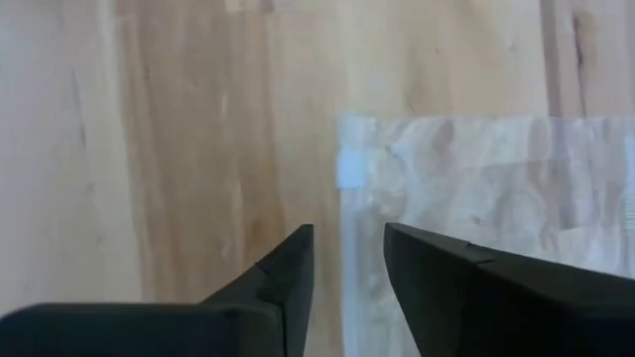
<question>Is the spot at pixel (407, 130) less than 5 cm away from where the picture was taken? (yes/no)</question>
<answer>no</answer>
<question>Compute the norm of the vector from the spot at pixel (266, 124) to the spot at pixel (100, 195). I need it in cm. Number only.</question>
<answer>6.4</answer>
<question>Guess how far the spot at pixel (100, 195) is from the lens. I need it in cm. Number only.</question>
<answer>11.3</answer>
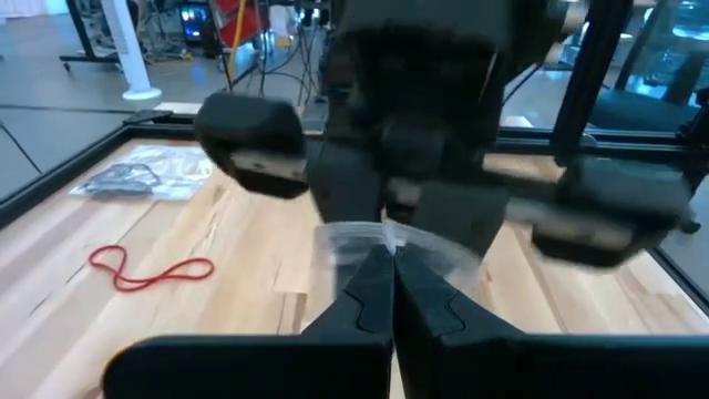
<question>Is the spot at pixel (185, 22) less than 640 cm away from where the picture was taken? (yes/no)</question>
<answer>yes</answer>
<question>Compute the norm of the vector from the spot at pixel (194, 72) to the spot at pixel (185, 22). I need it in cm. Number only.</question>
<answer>99.9</answer>
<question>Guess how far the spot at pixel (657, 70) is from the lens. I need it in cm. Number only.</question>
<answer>193.5</answer>
